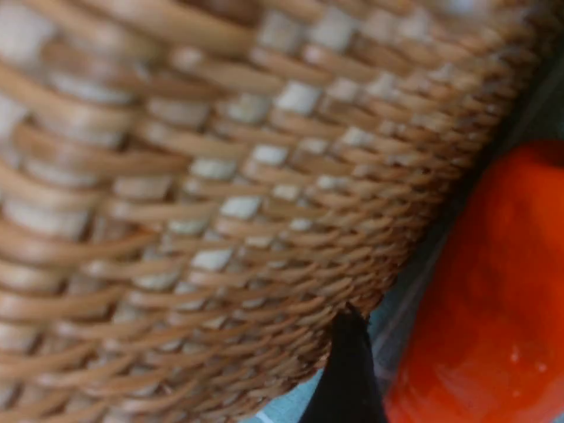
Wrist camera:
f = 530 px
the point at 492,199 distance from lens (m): 0.093
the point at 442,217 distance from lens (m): 0.130
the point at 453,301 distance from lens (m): 0.100
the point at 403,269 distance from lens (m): 0.137
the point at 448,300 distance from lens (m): 0.101
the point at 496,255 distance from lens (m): 0.091
